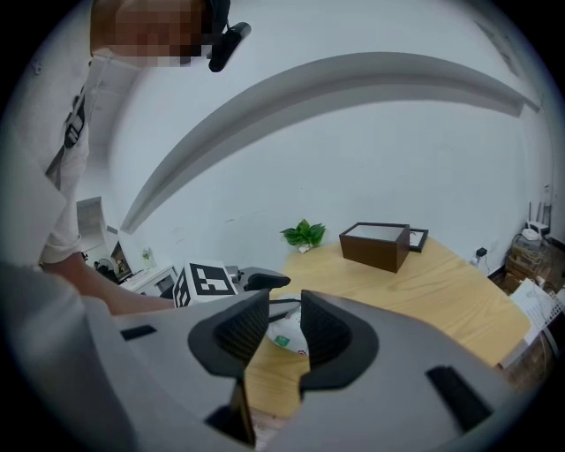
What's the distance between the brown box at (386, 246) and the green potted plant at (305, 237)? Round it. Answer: 35 cm
